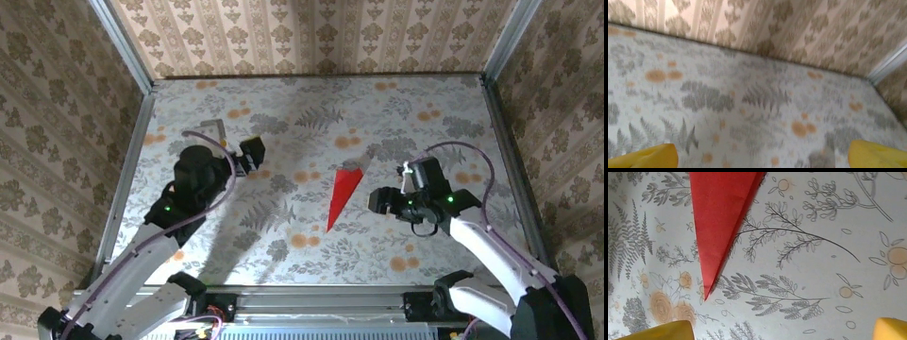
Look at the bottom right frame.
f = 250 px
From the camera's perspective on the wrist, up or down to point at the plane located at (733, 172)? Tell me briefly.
Up from the camera's view.
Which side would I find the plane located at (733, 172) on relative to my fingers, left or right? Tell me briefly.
Left, no doubt.
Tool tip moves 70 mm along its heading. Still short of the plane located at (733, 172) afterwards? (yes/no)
Yes.
